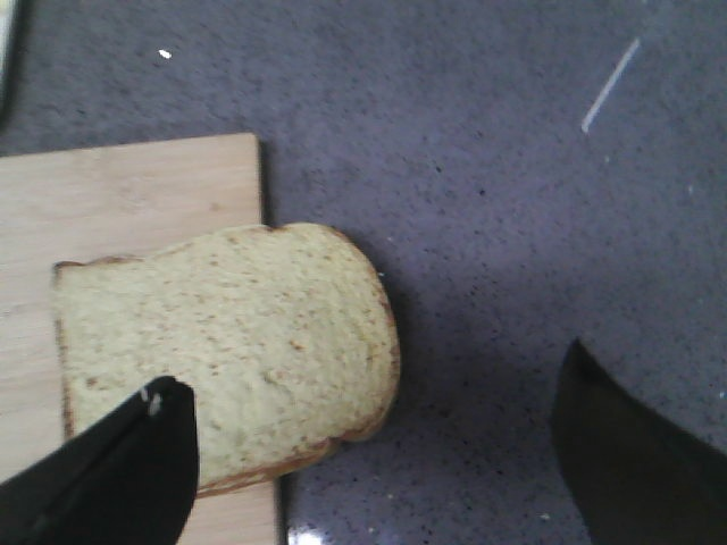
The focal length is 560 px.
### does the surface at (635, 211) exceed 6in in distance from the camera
Yes

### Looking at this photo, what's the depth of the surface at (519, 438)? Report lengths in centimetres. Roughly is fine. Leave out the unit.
27

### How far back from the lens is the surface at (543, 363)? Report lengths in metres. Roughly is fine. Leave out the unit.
0.28

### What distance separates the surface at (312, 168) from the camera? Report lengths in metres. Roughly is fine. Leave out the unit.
0.31

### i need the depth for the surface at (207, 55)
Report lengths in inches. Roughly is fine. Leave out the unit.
13

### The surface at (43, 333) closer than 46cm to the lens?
Yes

